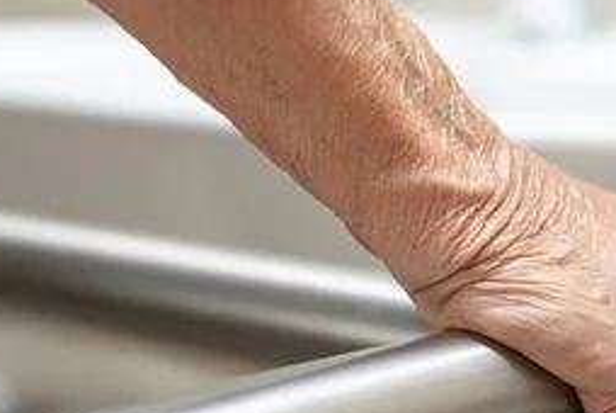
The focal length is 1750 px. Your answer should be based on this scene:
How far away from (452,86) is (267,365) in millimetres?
118

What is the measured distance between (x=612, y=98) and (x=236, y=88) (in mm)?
533

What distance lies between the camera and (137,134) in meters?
0.75

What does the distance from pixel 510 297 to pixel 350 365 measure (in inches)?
2.4

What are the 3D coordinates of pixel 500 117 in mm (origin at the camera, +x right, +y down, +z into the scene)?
(76, -35, 689)

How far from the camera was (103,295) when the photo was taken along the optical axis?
1.71 ft

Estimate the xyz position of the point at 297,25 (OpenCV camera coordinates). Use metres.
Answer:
(0.00, -0.04, 0.38)

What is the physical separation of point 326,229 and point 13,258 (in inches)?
7.6

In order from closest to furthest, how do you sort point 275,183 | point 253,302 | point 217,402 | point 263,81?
1. point 217,402
2. point 263,81
3. point 253,302
4. point 275,183

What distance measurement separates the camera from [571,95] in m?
0.91

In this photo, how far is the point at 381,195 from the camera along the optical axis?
0.40 meters

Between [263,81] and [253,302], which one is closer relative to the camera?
[263,81]

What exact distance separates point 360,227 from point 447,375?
0.06 metres

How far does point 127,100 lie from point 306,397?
1.47ft

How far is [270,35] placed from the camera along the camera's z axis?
0.38 m

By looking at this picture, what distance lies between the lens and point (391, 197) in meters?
0.40

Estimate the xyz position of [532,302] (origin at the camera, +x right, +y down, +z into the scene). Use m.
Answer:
(0.05, 0.02, 0.40)

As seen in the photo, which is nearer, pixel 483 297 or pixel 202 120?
pixel 483 297

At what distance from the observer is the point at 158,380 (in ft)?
3.12

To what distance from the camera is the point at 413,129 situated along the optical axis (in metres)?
0.40

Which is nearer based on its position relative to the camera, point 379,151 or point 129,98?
point 379,151

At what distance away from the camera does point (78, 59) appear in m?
1.06

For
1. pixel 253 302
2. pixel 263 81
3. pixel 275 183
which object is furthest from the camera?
pixel 275 183
